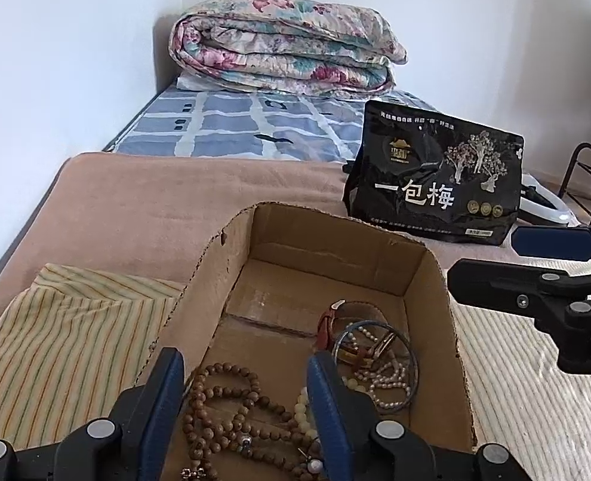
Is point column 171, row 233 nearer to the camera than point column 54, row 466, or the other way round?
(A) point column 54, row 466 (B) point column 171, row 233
A
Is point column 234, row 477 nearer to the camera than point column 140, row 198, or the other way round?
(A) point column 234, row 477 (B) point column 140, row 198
A
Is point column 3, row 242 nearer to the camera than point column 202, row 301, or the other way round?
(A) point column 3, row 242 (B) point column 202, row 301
B
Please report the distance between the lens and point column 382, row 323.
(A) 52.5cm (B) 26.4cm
B
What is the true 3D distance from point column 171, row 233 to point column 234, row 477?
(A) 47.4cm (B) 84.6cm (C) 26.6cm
C
